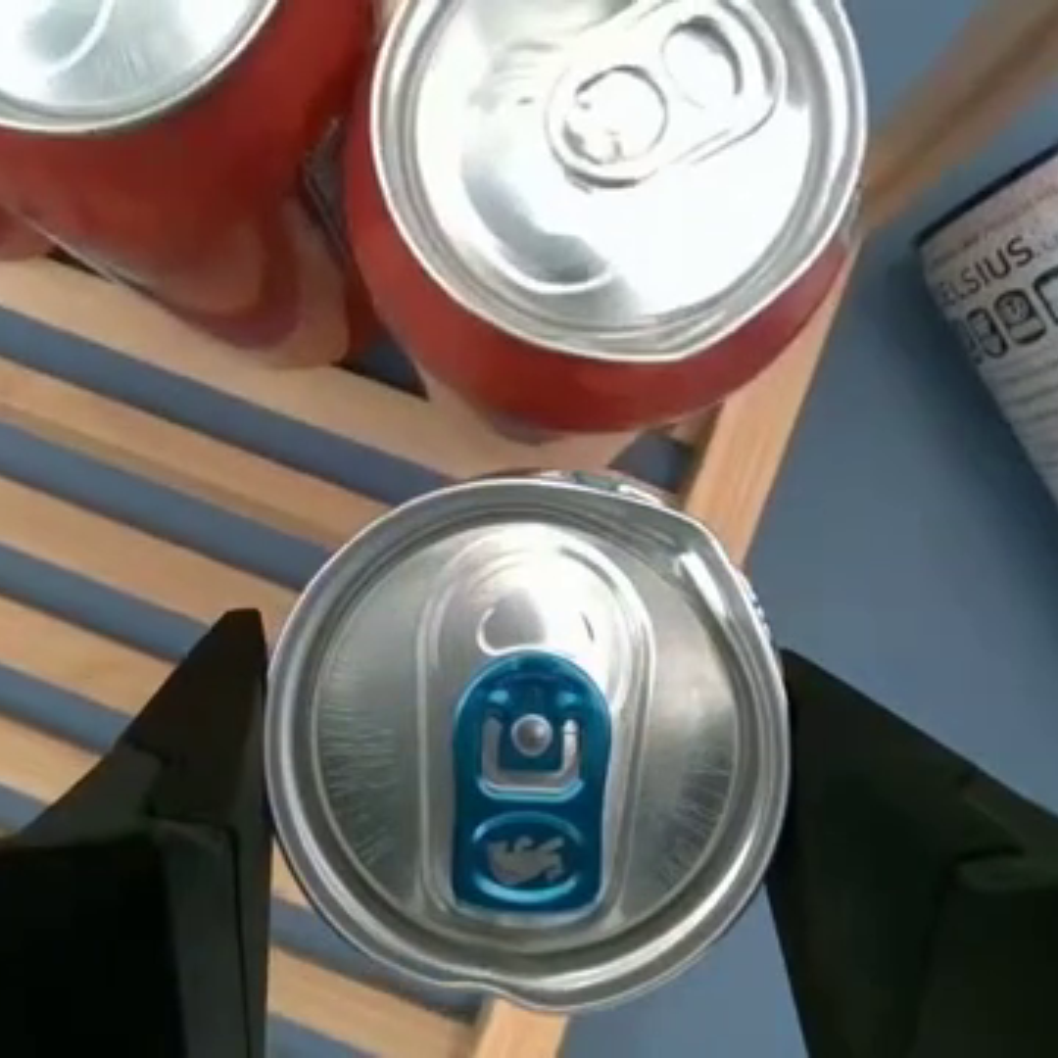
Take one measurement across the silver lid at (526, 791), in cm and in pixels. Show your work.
True size ≈ 4.8 cm
Edges: (526, 477), (526, 1000)
Size in the image = 1000 - 477 = 523 px
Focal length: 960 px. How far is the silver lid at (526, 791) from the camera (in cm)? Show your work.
Distance = focal length · true size / size in the image = 960 · 4.8 / 523 = 8.8 cm
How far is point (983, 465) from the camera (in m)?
0.226
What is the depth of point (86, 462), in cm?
23.2
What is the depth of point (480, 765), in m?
0.086
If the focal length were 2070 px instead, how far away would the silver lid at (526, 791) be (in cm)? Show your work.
Distance = focal length · true size / size in the image = 2070 · 4.8 / 523 = 19.0 cm
